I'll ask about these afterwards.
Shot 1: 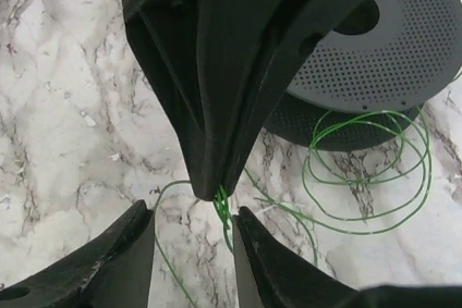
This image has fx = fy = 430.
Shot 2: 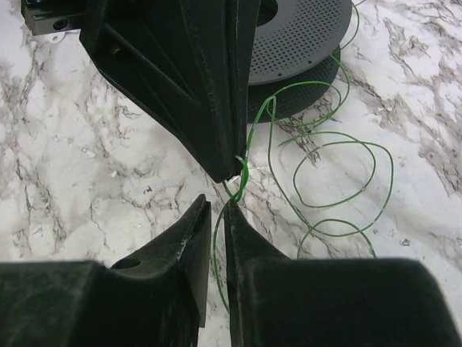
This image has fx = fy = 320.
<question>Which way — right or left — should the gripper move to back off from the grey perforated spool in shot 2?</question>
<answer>left</answer>
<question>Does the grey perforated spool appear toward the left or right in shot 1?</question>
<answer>right</answer>
